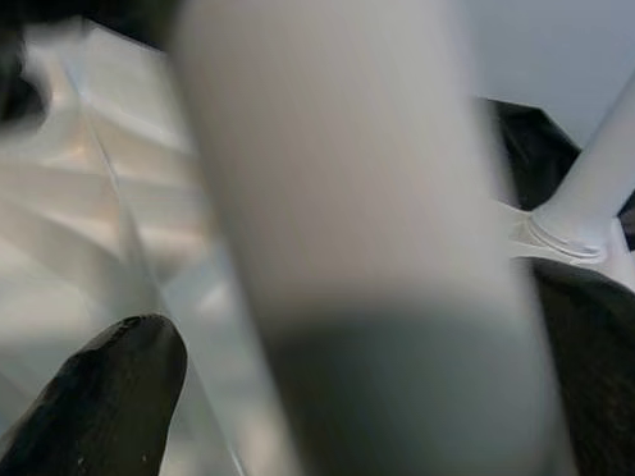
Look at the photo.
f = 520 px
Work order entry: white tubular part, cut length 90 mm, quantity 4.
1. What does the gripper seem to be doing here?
Holding or reaching around a pale cylinder
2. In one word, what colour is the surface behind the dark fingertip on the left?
White
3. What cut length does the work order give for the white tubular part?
The work order gives a cut length of 90 mm.
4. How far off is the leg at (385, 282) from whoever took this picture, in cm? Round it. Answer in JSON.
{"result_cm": 7}
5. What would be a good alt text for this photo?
A blurry pale cylindrical object fills the middle of a close-up view, with dark gripper fingertips on either side.
